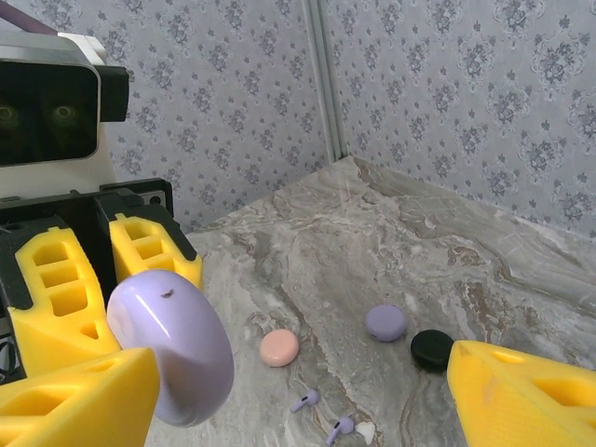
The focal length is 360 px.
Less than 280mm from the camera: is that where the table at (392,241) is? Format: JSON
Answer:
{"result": false}
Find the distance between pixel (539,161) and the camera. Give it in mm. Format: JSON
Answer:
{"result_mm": 537}
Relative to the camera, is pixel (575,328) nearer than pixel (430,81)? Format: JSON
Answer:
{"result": true}
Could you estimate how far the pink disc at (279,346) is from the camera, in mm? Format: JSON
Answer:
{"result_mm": 442}
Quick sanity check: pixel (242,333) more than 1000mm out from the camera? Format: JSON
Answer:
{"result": false}
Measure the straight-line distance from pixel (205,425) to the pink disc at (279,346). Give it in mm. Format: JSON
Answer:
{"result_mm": 116}
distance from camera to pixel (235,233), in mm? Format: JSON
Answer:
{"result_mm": 716}
